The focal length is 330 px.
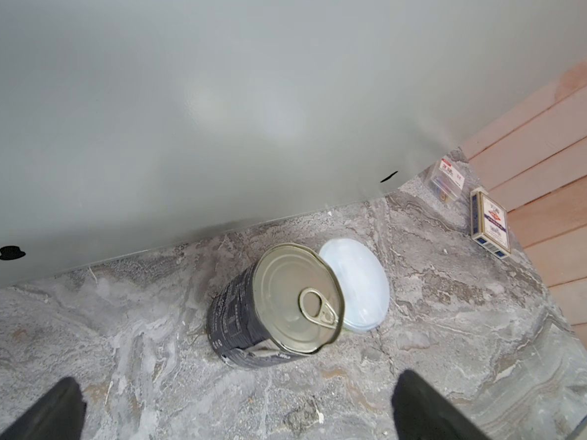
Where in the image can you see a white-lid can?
(364, 287)

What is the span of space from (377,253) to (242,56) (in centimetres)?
36.0

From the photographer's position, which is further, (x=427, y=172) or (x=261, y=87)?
(x=427, y=172)

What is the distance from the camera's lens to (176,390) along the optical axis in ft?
0.885

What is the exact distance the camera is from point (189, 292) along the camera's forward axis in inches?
12.06

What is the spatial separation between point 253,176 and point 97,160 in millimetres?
117

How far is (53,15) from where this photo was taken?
0.085 metres

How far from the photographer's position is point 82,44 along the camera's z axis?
9.6 centimetres

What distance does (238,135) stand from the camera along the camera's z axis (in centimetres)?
18.8

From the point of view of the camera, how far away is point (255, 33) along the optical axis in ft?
0.420

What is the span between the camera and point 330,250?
301 mm

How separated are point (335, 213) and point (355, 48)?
29.1 cm

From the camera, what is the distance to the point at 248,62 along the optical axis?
0.140 meters

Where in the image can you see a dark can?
(265, 307)

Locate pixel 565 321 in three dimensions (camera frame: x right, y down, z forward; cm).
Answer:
(41.6, 14.5, 61.0)

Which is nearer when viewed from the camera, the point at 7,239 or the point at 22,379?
the point at 7,239

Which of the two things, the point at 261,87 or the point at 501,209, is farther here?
the point at 501,209

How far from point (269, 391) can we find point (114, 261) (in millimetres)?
179

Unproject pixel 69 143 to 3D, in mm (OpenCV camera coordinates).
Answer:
(-99, -31, 132)
